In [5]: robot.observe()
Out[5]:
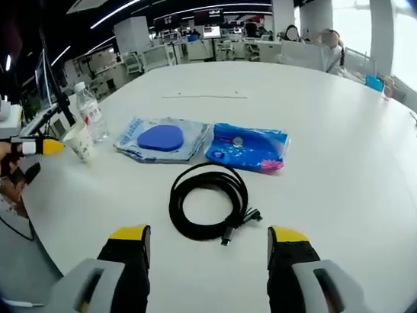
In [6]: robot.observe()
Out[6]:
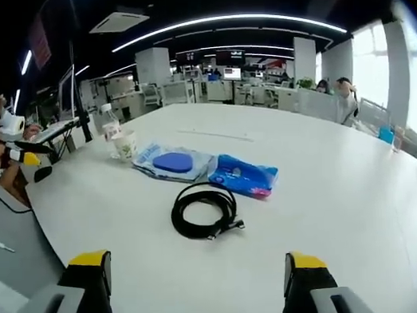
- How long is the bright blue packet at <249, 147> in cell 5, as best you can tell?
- close to 13.0 centimetres
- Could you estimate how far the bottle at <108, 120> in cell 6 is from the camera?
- I'd say 43.2 centimetres.
